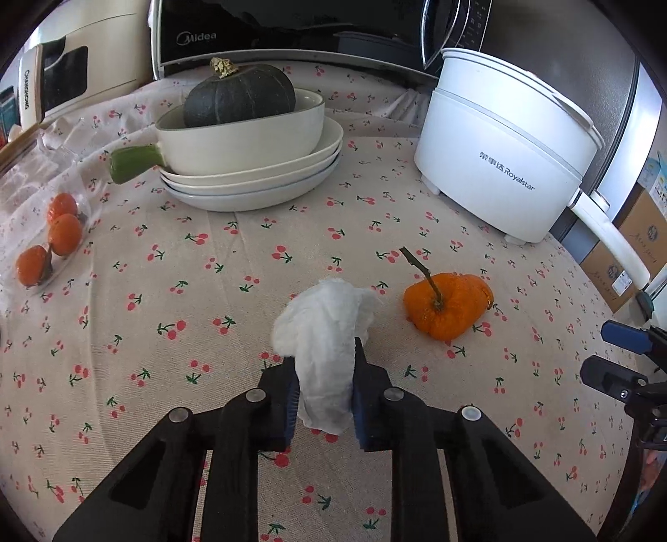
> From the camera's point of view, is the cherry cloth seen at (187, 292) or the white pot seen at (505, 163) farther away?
the white pot
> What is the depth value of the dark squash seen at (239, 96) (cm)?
14.3cm
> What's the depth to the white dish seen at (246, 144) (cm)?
14.5cm
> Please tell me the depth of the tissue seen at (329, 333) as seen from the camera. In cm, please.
9.3cm
